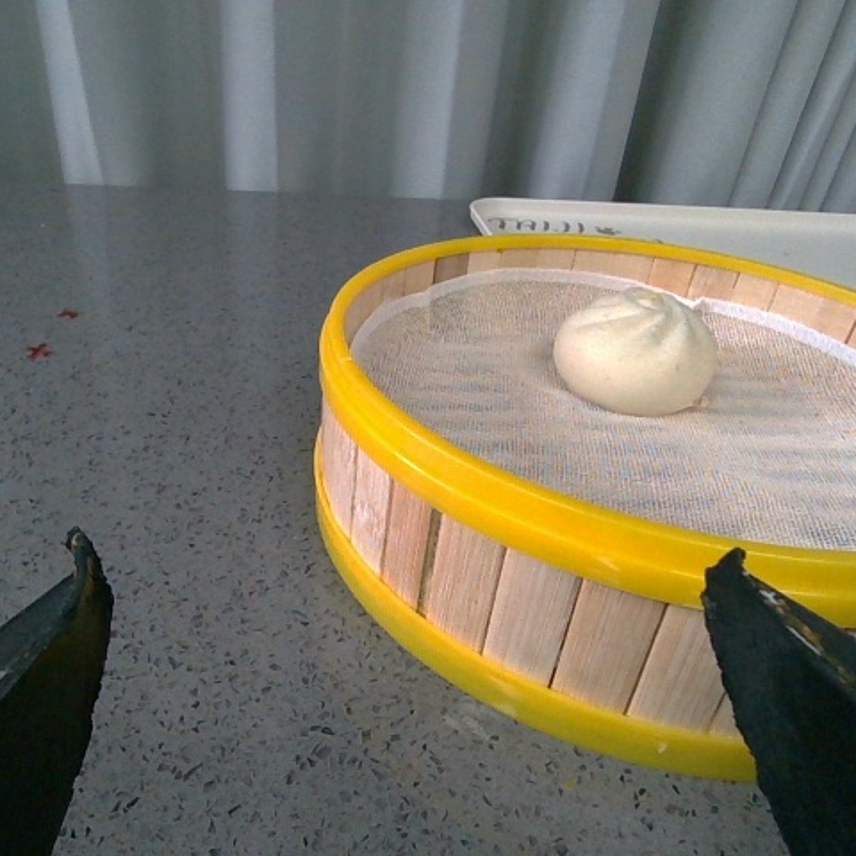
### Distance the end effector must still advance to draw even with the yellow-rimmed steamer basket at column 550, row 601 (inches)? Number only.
1.7

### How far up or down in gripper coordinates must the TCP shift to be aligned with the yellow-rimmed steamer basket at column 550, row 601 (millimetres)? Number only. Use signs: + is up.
-44

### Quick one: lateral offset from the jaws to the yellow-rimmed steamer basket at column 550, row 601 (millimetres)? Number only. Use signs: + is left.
-40

